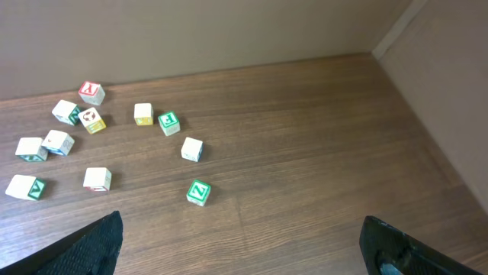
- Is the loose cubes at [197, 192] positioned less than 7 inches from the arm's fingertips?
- nope
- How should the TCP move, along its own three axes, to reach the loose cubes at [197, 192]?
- left: 2.9 inches, down: 7.0 inches and forward: 10.2 inches
